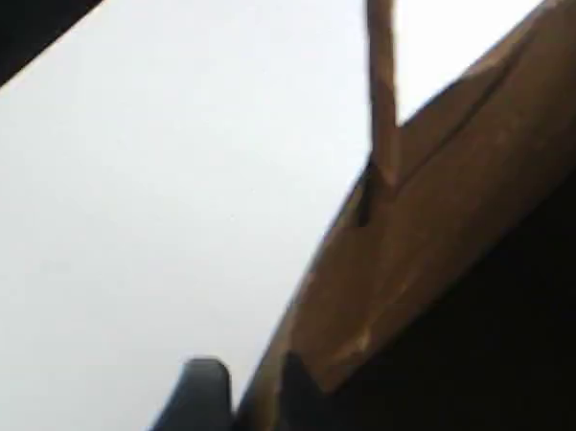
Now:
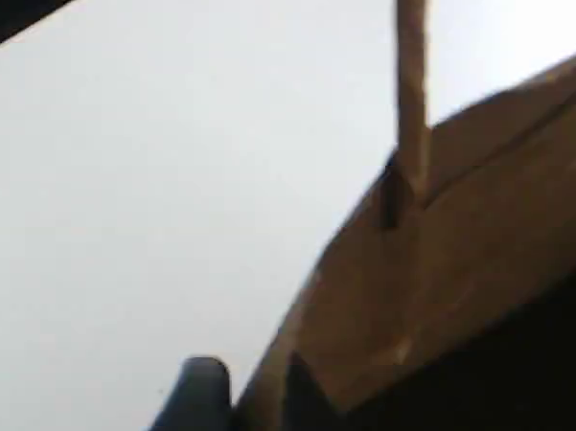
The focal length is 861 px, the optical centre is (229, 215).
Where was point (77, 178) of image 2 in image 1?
[36, 253]
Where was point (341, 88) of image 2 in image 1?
[276, 122]
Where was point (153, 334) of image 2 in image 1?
[134, 392]
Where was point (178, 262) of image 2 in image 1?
[147, 317]
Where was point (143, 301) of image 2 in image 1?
[119, 361]
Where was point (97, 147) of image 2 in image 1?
[50, 220]
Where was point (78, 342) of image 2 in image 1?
[61, 413]
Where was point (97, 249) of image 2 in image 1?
[66, 319]
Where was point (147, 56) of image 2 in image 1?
[85, 124]
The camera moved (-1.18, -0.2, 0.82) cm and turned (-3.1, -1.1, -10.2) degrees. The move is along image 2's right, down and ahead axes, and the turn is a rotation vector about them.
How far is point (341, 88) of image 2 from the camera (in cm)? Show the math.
Same point in image 1: (276, 122)
Lens distortion: small
Corrected for the turn = (276, 122) rotated by (3.1, 1.1, 10.2) degrees = (313, 86)
Parallax in x = 313 - 341 = -28 px
Pixels from centre = 313 - 229 = 84 px
Depth = (focal length * move right - pixels from centre * move ahead) / parallax = (861 * (-1.18) - 84 * 0.82) / (-28) = (-1015.98 - 68.88) / (-28) = -1084.86 / (-28) = 38.7 cm
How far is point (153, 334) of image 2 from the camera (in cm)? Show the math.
Same point in image 1: (134, 392)
Lens distortion: small
Corrected for the turn = (134, 392) rotated by (3.1, 1.1, 10.2) degrees = (126, 326)
Parallax in x = 126 - 153 = -27 px
Pixels from centre = 126 - 229 = -103 px
Depth = (focal length * move right - pixels from centre * move ahead) / parallax = (861 * (-1.18) - (-103) * 0.82) / (-27) = (-1015.98 - (-84.46)) / (-27) = -931.52 / (-27) = 34.5 cm
